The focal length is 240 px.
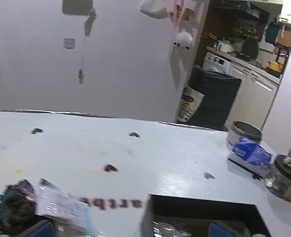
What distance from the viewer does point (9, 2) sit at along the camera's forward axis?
94.6 cm

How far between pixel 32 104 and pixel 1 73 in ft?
0.834

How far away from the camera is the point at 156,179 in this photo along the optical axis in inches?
18.65

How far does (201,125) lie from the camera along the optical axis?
5.046ft

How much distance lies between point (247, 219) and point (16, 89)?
124.1 cm

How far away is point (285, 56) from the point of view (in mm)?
1968

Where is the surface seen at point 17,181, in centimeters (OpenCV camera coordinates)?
(-23.8, 10.8, 37.4)

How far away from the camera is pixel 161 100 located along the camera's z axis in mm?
1363

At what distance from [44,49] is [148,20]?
55.2 cm

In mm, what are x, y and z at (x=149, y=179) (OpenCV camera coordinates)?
(10, 125, 469)

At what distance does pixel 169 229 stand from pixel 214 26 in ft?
11.224

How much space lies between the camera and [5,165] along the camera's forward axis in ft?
1.335

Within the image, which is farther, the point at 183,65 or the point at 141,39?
the point at 183,65

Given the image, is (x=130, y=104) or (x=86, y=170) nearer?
(x=86, y=170)

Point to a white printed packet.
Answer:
(66,204)

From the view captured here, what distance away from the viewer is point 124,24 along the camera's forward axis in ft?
3.733

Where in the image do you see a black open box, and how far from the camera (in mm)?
(204, 212), 349 mm

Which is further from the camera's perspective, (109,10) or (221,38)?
(221,38)

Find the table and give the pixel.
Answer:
(69,152)

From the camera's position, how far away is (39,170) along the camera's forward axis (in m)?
0.420
